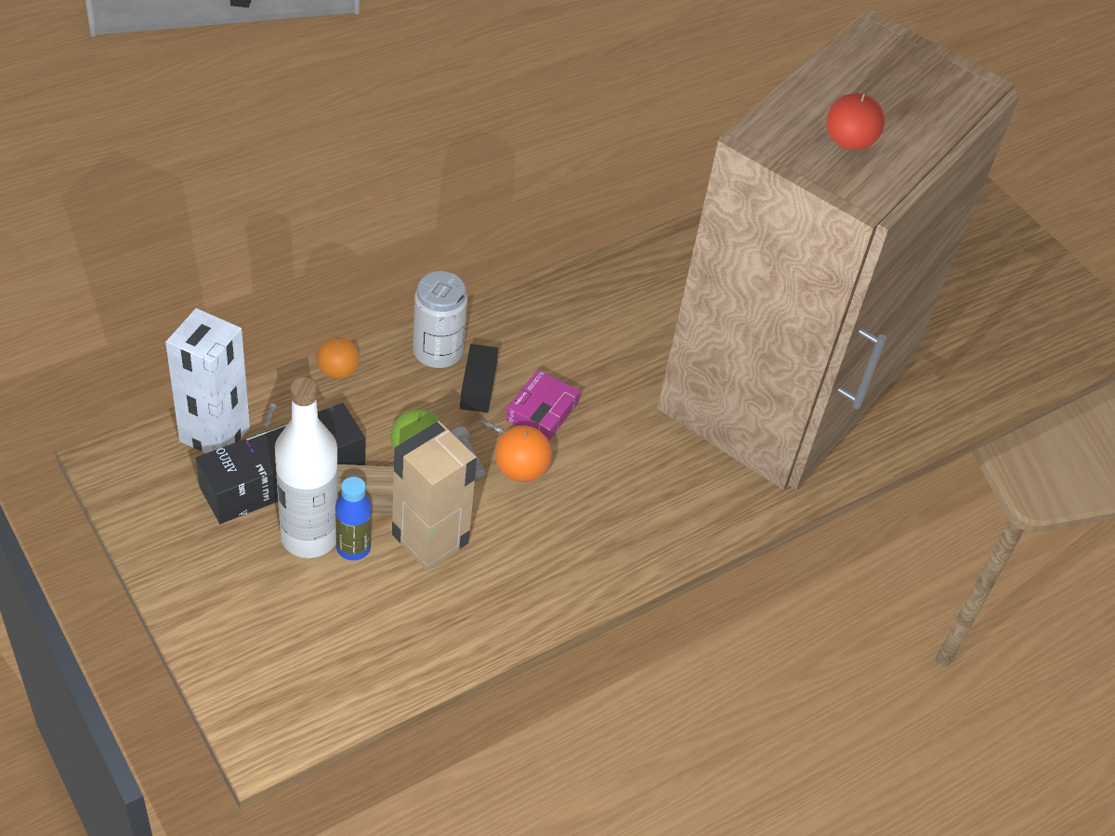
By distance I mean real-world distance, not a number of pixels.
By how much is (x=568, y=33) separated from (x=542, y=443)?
2013mm

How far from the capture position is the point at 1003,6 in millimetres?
4172

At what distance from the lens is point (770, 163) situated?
190.1 centimetres

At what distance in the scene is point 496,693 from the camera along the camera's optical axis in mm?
2748

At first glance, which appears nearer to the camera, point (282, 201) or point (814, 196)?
point (814, 196)

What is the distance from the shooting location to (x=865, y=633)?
2899 millimetres

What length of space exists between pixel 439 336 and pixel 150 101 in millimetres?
1669

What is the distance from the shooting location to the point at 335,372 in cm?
225.3

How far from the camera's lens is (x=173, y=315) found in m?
3.222

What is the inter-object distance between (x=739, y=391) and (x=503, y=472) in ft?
1.112

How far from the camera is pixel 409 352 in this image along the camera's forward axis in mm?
2332

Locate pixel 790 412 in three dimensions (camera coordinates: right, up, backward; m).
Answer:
(0.310, 0.007, -2.131)

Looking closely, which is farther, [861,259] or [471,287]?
[471,287]

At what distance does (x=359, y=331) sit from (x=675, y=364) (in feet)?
3.844

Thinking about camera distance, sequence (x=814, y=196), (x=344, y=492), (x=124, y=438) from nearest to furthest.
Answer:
(x=814, y=196)
(x=344, y=492)
(x=124, y=438)

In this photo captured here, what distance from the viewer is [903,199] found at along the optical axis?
6.187 ft

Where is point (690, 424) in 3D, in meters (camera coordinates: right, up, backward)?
(0.190, -0.010, -2.282)
